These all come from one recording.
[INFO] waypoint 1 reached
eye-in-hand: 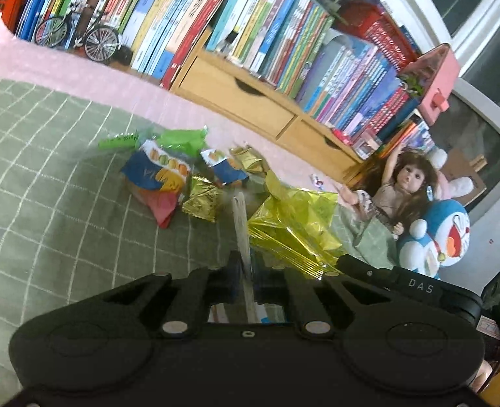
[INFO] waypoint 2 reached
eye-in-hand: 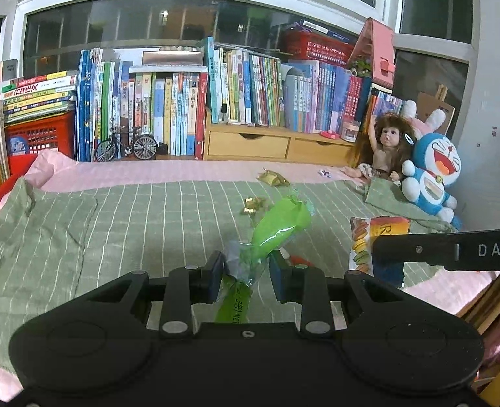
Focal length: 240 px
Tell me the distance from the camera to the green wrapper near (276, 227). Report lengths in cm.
16.1

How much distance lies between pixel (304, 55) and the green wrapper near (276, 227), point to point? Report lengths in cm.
67.1

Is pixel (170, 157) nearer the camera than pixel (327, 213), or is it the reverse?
pixel (327, 213)

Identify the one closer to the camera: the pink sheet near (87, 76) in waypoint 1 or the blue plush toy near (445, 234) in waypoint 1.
pink sheet

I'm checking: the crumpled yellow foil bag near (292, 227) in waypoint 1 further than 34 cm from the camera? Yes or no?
no

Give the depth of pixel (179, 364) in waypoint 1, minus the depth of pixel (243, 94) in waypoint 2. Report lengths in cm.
-60.3

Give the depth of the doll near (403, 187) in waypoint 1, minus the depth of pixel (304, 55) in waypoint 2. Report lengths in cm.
-13.7

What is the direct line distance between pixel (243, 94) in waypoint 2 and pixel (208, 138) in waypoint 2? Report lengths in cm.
16.8

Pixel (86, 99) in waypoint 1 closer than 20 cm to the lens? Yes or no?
no

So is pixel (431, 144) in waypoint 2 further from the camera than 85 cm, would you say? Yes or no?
no

